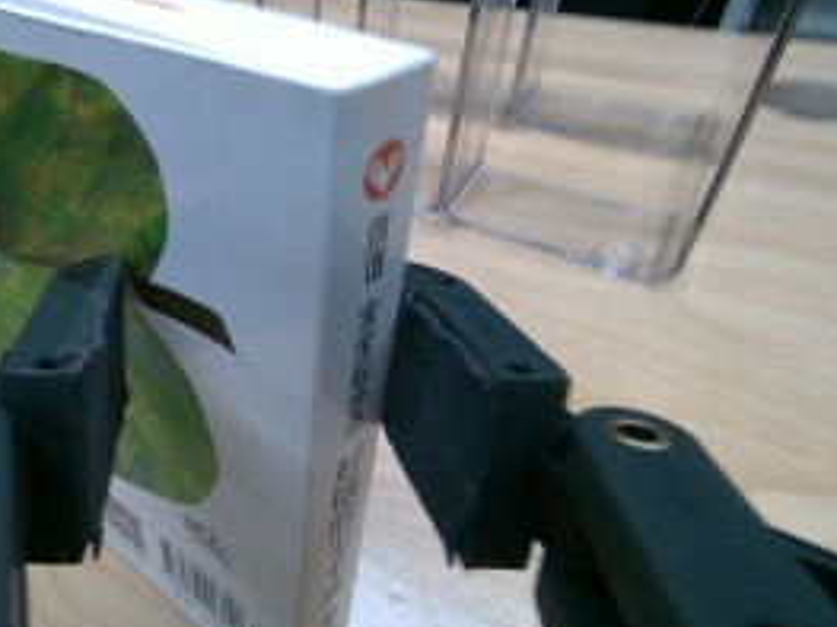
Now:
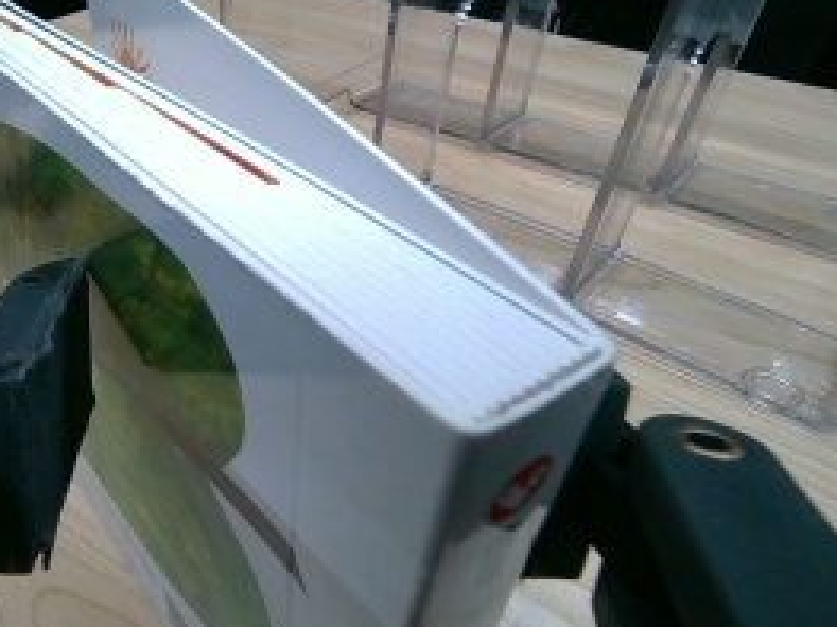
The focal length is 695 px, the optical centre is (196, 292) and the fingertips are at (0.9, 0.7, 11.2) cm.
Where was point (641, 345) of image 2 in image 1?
[510, 240]
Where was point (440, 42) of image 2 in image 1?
[306, 7]
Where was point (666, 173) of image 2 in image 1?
[514, 101]
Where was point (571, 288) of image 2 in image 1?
[444, 202]
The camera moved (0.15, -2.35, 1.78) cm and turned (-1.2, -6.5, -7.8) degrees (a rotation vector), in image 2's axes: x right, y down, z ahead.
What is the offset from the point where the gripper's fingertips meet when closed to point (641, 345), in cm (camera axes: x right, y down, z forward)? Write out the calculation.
Match in image 1: (510, 240)
Lens distortion: small
With the camera's turn undone = (510, 240) rotated by (1.2, 6.5, 7.8) degrees = (616, 273)
Parallax in y = 273 - 345 = -72 px
Pixels from centre = 273 - 292 = -19 px
Depth = (focal length · move down - pixels from centre · move ahead) / parallax = (695 · (-2.35) - (-19) · 1.78) / (-72) = (-1633.25 - (-33.82)) / (-72) = -1599.43 / (-72) = 22.2 cm
Right of the camera ≈ 14.4 cm
Down from the camera ≈ 1.7 cm
From the fingertips = (right, down, depth) - fingertips = (14.4, 1.7, 22.2) - (0.9, 0.7, 11.2) = (13.5, 1.0, 11.0) cm
Between the fingers? no
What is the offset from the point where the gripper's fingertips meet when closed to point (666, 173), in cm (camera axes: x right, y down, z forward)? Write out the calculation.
Match in image 1: (514, 101)
Lens distortion: small
With the camera's turn undone = (514, 101) rotated by (1.2, 6.5, 7.8) degrees = (643, 126)
Parallax in y = 126 - 173 = -47 px
Pixels from centre = 126 - 292 = -166 px
Depth = (focal length · move down - pixels from centre · move ahead) / parallax = (695 · (-2.35) - (-166) · 1.78) / (-47) = (-1633.25 - (-295.48)) / (-47) = -1337.77 / (-47) = 28.5 cm
Right of the camera ≈ 19.5 cm
Down from the camera ≈ -4.9 cm
From the fingertips = (right, down, depth) - fingertips = (19.5, -4.9, 28.5) - (0.9, 0.7, 11.2) = (18.6, -5.6, 17.3) cm
Between the fingers? no
